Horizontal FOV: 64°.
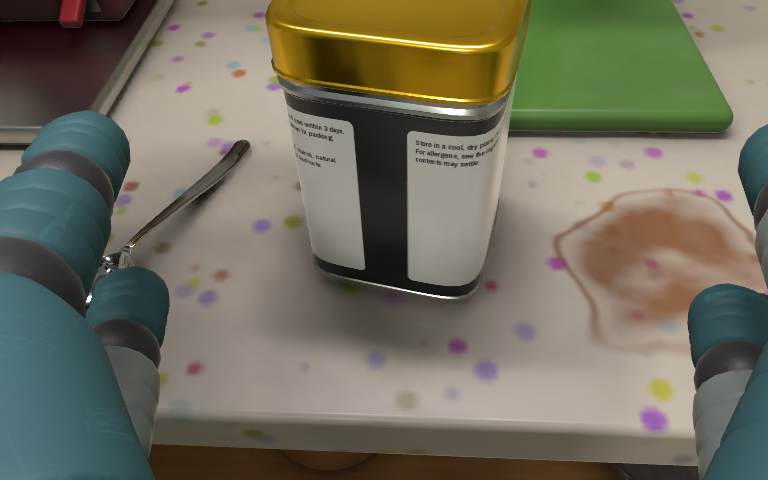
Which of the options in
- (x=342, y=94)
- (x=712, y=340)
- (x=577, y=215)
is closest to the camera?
(x=712, y=340)

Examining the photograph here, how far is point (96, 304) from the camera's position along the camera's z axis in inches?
5.05

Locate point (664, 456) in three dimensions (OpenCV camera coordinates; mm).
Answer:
(102, 79, 223)

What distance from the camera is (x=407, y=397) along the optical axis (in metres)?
0.223

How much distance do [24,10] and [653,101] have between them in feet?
1.247

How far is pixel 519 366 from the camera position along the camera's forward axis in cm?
23.0

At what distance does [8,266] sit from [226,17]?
38.4 cm

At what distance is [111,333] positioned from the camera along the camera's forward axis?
119mm

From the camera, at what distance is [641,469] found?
0.755m

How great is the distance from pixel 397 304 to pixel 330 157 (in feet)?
0.241

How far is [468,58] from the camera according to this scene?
0.546 ft

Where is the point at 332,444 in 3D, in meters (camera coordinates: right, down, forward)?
(-0.019, 0.077, 0.231)

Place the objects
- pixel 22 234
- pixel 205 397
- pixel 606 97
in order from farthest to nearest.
pixel 606 97 → pixel 205 397 → pixel 22 234

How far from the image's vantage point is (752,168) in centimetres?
10.5

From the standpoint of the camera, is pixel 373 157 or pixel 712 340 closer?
pixel 712 340

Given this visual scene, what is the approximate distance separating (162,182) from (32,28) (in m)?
0.178

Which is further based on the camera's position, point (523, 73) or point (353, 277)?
point (523, 73)

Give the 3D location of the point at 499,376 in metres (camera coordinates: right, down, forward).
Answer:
(0.043, 0.051, 0.228)

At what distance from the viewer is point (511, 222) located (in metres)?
0.280

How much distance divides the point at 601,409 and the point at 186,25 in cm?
35.3

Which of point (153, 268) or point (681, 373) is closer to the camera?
point (681, 373)

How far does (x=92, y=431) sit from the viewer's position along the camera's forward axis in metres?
0.053

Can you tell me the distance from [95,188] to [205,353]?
0.490 ft
